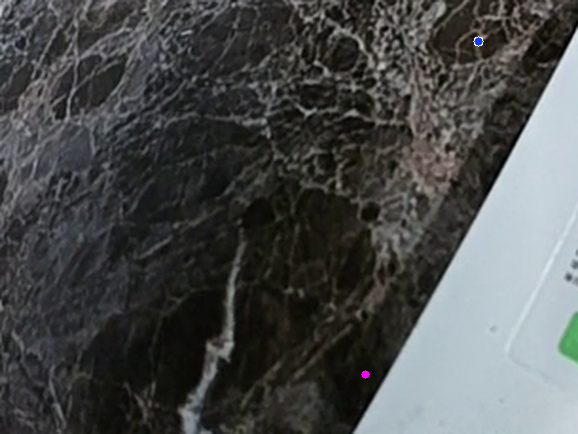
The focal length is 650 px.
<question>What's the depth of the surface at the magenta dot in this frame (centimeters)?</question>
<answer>10.7</answer>
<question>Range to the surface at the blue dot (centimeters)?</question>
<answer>11.9</answer>
